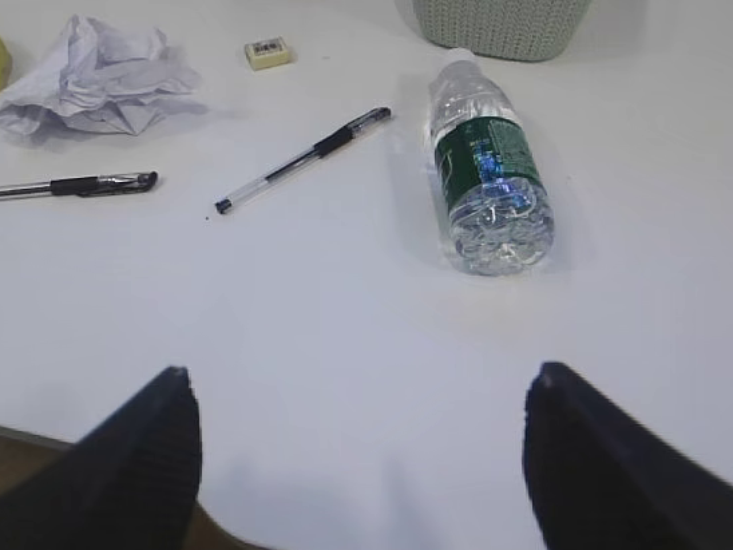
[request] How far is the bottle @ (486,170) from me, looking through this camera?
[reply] 14.5 inches
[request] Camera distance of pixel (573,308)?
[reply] 15.0 inches
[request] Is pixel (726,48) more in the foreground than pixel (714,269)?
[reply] no
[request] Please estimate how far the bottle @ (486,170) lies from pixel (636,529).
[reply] 12.0 inches
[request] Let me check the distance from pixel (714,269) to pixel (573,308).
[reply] 3.7 inches
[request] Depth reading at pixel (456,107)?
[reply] 16.1 inches
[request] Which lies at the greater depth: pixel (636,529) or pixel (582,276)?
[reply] pixel (582,276)
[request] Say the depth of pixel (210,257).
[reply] 15.8 inches
